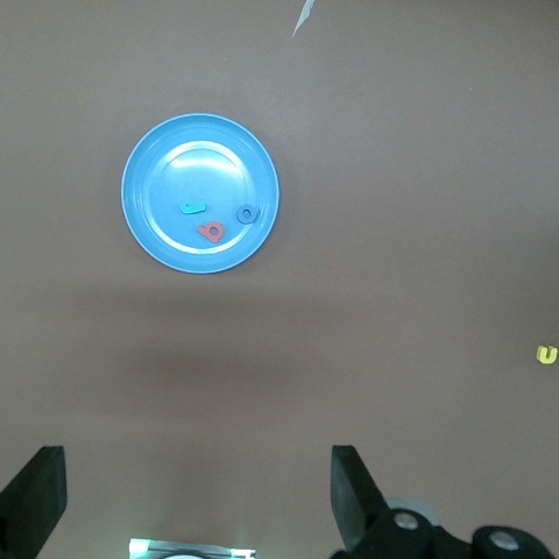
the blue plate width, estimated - 20.0 cm
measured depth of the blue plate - 58.6 cm
